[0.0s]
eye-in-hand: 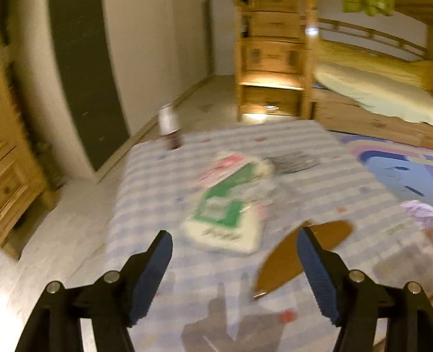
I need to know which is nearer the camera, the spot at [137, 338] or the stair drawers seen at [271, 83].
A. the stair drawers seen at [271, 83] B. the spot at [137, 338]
B.
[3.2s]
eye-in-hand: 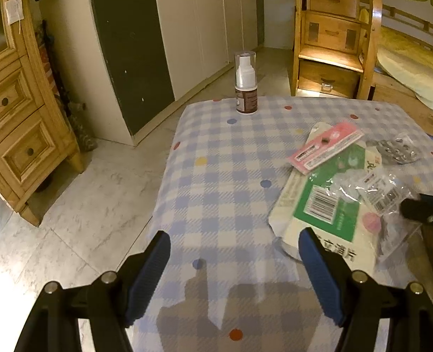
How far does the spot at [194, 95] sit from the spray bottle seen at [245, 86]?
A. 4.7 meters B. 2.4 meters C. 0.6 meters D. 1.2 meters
D.
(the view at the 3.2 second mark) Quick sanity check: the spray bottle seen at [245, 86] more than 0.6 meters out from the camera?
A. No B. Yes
A.
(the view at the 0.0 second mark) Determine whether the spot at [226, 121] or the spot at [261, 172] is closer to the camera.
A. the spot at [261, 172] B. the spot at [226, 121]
A.
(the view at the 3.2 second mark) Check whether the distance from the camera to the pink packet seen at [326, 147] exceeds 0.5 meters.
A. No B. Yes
A.
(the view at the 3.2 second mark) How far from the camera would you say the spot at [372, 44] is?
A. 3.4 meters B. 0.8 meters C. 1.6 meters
B.
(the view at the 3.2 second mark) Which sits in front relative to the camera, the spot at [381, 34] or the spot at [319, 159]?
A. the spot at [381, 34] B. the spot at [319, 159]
B.
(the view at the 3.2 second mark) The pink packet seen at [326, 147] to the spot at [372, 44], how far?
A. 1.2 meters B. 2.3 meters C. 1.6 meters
A.
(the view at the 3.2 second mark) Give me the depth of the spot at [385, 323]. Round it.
0.1 meters
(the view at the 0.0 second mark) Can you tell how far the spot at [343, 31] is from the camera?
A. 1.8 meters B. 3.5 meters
A.
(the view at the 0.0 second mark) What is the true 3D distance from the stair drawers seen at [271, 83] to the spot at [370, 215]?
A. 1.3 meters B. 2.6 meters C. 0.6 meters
A.
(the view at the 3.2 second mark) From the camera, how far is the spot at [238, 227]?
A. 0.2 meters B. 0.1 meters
A.
